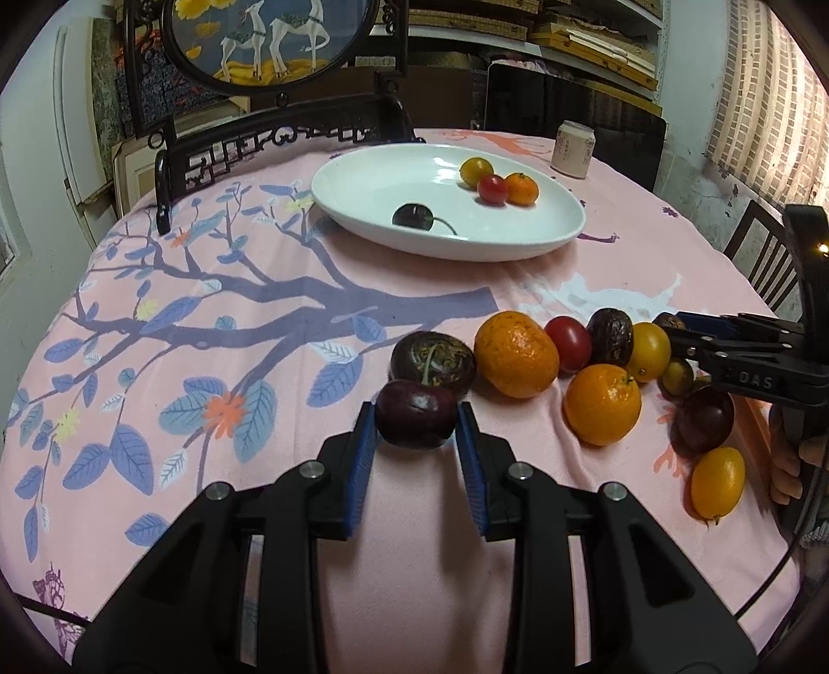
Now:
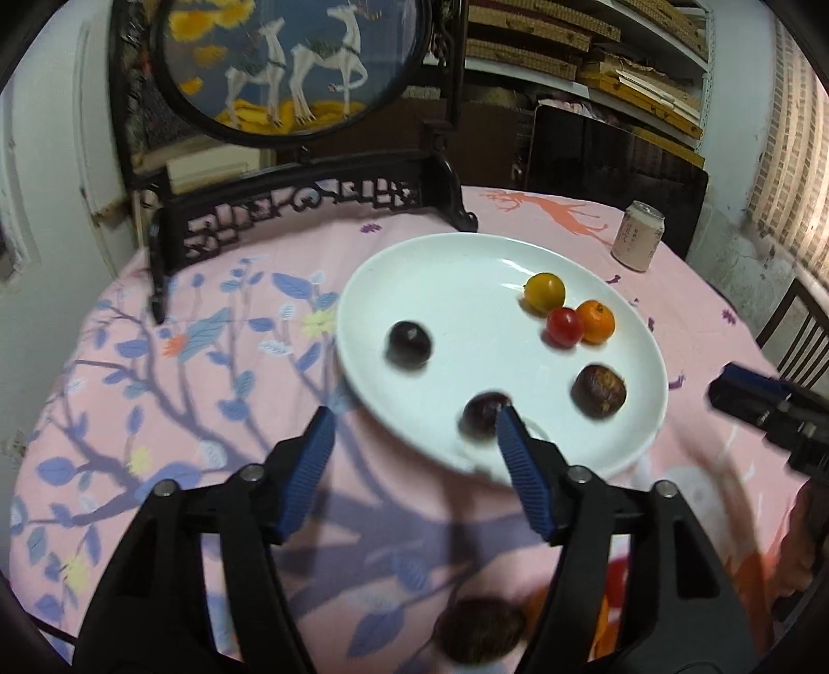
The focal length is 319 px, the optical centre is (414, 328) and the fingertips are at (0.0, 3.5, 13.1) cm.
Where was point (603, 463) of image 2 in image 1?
[521, 248]
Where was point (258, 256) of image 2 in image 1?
[247, 179]
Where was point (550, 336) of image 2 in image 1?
[481, 197]
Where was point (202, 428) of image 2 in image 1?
[204, 273]
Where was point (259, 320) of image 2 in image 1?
[251, 209]
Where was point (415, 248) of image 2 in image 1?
[371, 153]
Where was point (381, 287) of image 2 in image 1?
[346, 175]
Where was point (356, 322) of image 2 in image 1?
[328, 189]
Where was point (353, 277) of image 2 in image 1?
[323, 167]
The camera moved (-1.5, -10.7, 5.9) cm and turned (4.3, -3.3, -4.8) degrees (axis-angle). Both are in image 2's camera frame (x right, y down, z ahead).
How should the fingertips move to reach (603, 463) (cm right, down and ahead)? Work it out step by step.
In image 1: (521, 248)
Lens distortion: too large to triangulate
Depth by eye ≈ 14.3 cm
Right of the camera ≈ 10.5 cm
Down from the camera ≈ 7.5 cm
From the fingertips = (right, down, depth) - fingertips = (10.5, 7.5, 14.3) - (0.0, 3.5, 13.1) = (10.5, 4.0, 1.2) cm
If I closed now, would that point be between the fingertips? no
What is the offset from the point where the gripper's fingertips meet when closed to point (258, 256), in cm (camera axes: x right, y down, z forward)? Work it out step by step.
In image 1: (247, 179)
Lens distortion: too large to triangulate
Depth by eye ≈ 30.8 cm
Right of the camera ≈ -16.7 cm
Down from the camera ≈ -7.7 cm
From the fingertips = (right, down, depth) - fingertips = (-16.7, -7.7, 30.8) - (0.0, 3.5, 13.1) = (-16.7, -11.2, 17.7) cm
If I closed now, would that point be between the fingertips? no
